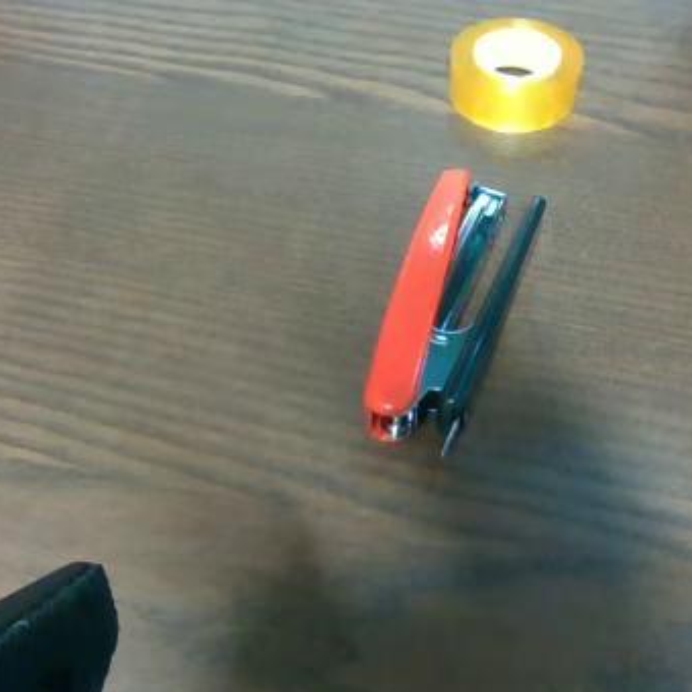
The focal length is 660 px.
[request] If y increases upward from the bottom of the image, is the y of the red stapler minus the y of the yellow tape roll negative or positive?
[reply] Negative.
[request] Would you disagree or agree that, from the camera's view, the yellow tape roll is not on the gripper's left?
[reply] Agree.
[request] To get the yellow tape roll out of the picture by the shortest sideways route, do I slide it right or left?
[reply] Right.
